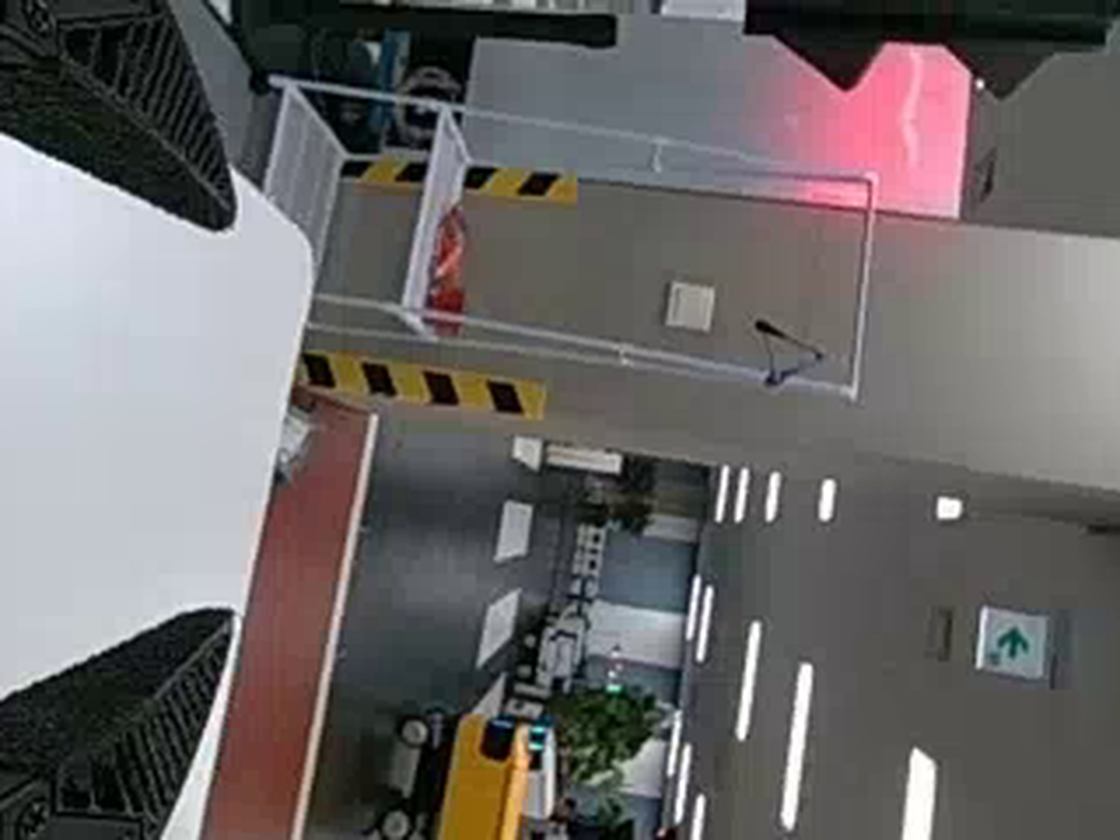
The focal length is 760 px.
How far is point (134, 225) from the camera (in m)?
0.379
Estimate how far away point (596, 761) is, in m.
8.444
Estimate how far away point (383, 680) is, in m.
3.811
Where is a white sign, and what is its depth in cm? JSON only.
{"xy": [1013, 631], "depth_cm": 273.9}
